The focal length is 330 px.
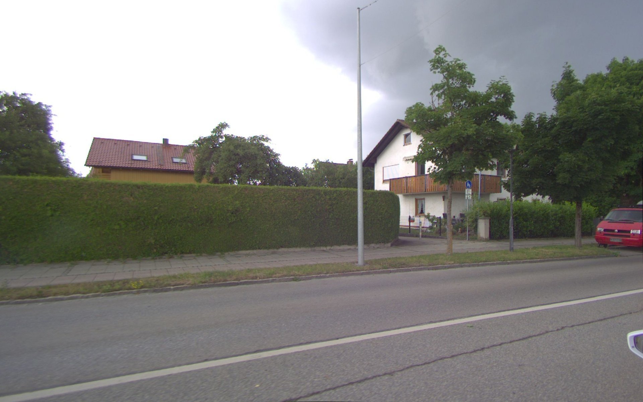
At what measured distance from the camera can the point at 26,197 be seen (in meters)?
7.77

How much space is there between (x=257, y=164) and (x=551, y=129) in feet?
40.6

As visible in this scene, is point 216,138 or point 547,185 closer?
point 547,185

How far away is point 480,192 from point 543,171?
469 inches

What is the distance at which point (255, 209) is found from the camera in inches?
414

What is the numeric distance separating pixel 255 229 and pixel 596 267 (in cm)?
1003

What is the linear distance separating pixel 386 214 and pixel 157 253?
27.6ft

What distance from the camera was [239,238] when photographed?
1051 cm

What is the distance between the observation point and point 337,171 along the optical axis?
37489 millimetres

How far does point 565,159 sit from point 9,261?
664 inches

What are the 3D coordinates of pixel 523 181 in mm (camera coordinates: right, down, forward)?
(8173, -853, 13509)

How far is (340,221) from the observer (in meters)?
12.3

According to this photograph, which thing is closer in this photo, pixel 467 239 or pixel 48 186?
pixel 48 186

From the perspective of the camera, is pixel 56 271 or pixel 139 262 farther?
pixel 139 262

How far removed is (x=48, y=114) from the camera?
1481 cm

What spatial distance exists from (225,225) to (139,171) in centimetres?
2251

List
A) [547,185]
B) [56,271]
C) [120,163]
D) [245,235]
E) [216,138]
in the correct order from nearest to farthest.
[56,271] < [245,235] < [547,185] < [216,138] < [120,163]

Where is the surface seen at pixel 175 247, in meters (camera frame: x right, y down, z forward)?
(-4.32, 1.23, 9.62)

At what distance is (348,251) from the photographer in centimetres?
1159

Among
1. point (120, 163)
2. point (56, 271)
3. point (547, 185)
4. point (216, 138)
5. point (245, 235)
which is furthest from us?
point (120, 163)

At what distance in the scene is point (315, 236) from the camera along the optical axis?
468 inches

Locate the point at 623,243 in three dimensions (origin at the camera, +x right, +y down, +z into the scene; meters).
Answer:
(13.53, 1.72, 14.89)

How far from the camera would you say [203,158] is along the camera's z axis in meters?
17.4
